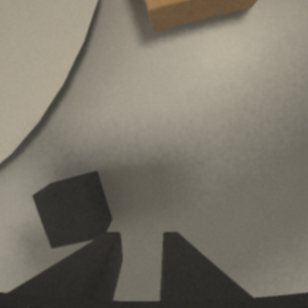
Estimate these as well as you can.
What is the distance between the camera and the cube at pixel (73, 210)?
roughly 14.5 centimeters
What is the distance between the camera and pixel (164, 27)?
roughly 15.4 centimeters
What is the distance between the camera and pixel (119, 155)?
roughly 16.9 centimeters
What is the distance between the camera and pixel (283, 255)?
roughly 17.2 centimeters
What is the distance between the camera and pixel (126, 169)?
roughly 16.9 centimeters
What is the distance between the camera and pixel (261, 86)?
roughly 15.9 centimeters
